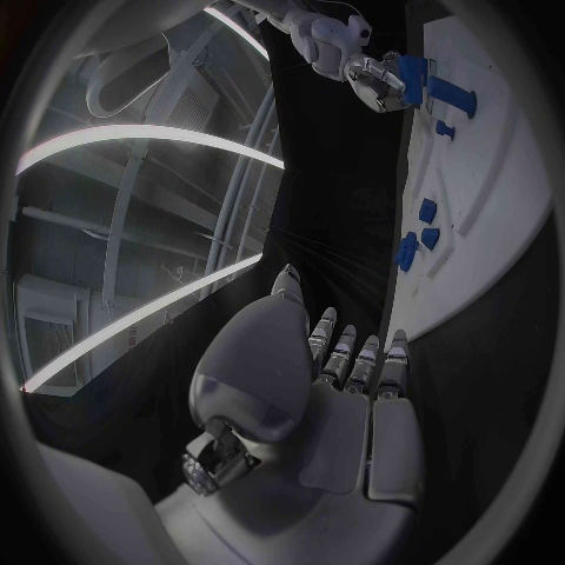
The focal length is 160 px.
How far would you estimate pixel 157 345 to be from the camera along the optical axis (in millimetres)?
714

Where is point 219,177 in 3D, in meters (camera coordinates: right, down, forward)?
(-1.005, -1.319, 2.152)

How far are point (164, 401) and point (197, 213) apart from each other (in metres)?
2.122

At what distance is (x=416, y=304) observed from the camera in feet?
0.495

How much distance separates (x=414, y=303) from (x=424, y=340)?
5.2 cm

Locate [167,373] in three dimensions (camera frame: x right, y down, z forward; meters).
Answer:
(-0.577, 0.360, 0.617)

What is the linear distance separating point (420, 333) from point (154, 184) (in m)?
2.421

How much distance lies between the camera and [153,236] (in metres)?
1.678

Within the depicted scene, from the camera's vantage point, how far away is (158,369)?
0.619 meters

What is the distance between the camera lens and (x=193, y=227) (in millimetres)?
2104

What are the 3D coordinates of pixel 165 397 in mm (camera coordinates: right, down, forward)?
(-538, 414, 531)

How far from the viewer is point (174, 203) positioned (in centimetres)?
174.5

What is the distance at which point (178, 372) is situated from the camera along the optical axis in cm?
64.0

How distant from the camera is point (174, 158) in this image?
5.038 ft

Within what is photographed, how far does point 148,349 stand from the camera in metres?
0.682

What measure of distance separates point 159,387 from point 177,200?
6.437ft
